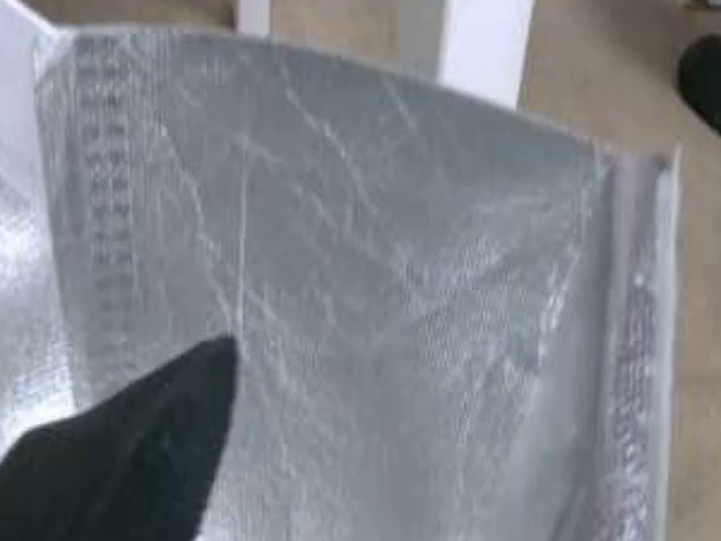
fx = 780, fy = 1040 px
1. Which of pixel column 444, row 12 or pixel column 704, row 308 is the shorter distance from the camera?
Pixel column 444, row 12
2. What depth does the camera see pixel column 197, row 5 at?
83.6 cm
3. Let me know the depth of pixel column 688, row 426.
48.7 cm
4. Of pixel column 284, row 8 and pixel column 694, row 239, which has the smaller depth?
Pixel column 694, row 239
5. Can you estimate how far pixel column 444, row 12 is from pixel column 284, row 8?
64.2 cm
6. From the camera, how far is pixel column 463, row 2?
22.3 cm
